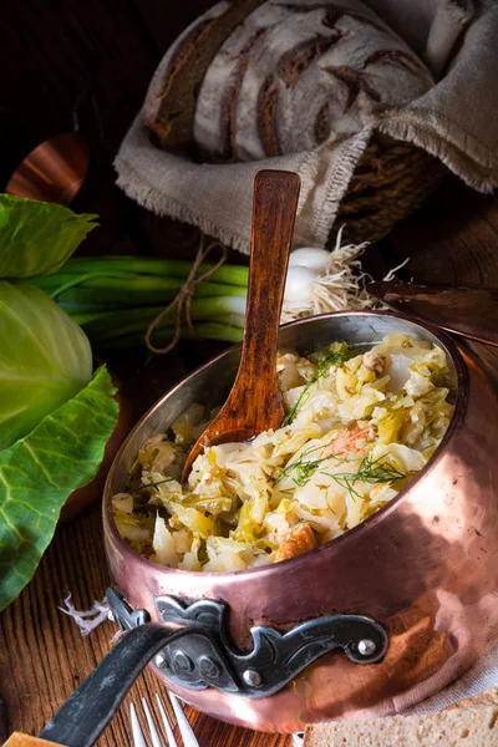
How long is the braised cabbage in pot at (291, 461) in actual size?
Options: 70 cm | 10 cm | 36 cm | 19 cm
19 cm
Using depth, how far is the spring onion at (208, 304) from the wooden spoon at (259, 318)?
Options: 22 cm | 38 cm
22 cm
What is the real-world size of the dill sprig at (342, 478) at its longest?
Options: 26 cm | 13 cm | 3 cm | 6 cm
6 cm
